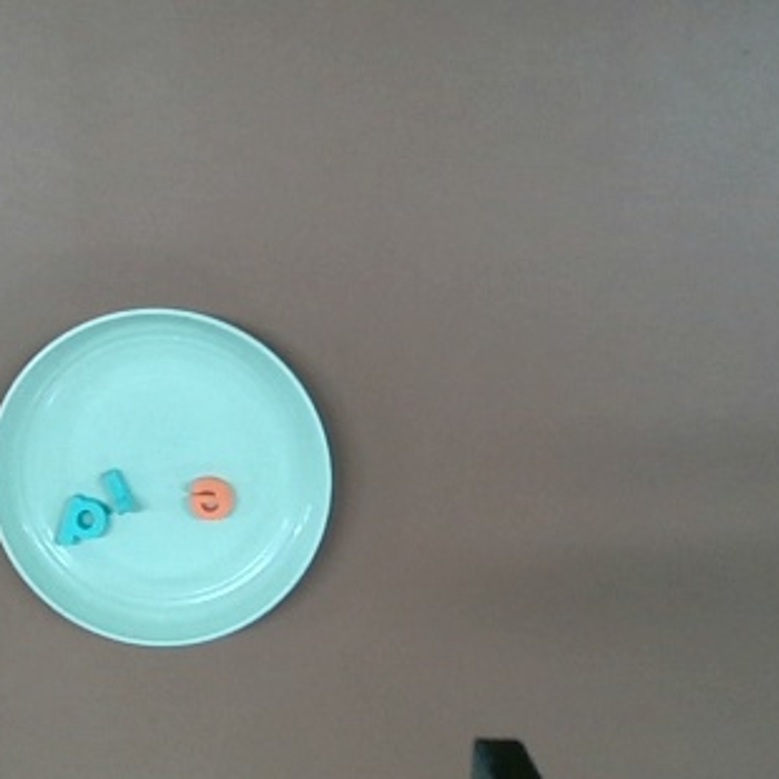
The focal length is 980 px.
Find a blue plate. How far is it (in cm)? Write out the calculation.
Position in the image: (172, 400)
Edges: (158, 310), (158, 644)
Size in the image = 644 - 310 = 334 px
Actual size ≈ 19.9 cm
Distance = focal length × actual size / size in the image = 980 × 19.9 / 334 = 58.4 cm
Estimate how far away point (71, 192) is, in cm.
55.9
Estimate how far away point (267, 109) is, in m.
0.546
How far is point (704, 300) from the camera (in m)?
0.552
